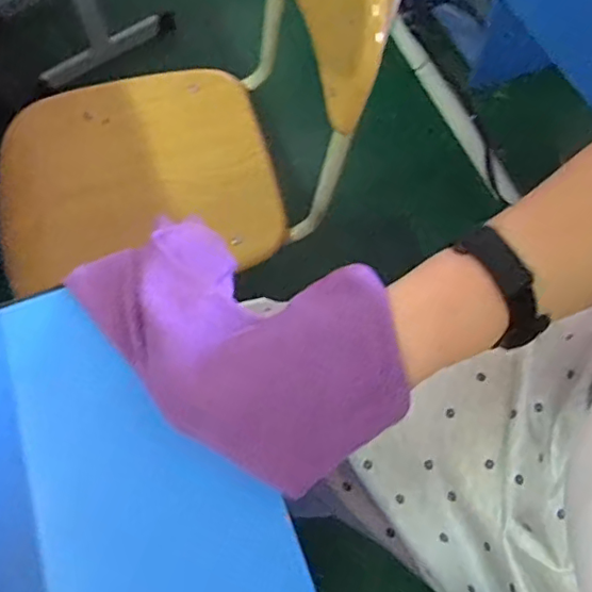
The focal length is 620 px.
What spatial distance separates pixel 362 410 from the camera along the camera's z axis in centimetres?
38.3

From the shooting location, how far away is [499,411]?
49.3 cm

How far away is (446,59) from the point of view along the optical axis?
1348 millimetres

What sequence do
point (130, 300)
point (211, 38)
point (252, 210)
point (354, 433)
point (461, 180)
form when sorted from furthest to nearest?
point (211, 38)
point (461, 180)
point (252, 210)
point (130, 300)
point (354, 433)

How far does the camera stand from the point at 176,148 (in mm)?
811

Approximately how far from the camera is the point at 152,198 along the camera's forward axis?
2.581 ft

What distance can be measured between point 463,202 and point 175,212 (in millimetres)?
664

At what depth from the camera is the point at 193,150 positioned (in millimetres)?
810

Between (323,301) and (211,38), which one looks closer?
(323,301)

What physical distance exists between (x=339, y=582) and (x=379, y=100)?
92.4 centimetres

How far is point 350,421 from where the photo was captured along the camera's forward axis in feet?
1.27

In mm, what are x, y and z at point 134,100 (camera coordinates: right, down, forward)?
(-218, -264, 835)

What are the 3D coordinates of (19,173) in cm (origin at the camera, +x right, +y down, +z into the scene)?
(-35.7, -15.9, 80.0)

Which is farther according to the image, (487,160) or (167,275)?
(487,160)

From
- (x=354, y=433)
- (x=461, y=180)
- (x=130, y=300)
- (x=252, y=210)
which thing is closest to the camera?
(x=354, y=433)

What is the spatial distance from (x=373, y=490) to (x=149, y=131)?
55.3cm

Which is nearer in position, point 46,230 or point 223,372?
point 223,372

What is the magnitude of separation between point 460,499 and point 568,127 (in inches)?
36.00

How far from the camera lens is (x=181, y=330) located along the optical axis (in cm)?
43.3

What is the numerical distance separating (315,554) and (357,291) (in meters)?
0.79

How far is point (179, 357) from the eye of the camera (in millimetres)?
420

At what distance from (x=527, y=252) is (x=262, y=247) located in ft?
1.30

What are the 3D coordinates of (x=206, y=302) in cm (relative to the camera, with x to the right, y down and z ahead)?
(-6.5, 0.5, 45.0)
